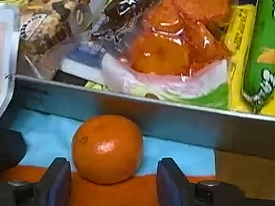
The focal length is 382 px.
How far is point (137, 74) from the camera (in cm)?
20.2
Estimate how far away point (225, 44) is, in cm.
20.0
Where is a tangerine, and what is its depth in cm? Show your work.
Position in the image: (106, 148)
Endpoints: (71, 150), (142, 150)
Apparent size = 142 - 71 = 71 px
Physical size ≈ 3.2 cm
Distance = focal length · physical size / apparent size = 382 · 3.2 / 71 = 17.2 cm
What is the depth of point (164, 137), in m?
0.183
